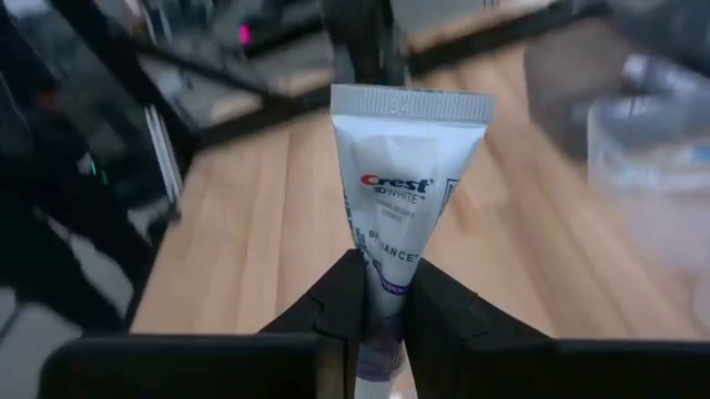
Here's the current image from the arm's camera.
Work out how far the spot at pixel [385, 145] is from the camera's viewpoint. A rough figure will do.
0.08 metres
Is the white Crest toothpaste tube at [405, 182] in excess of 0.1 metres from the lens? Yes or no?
No
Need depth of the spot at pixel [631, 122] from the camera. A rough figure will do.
0.33 metres
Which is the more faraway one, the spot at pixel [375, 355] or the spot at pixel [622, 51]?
The spot at pixel [622, 51]
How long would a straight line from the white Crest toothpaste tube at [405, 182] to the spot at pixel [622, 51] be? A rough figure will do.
0.55 metres
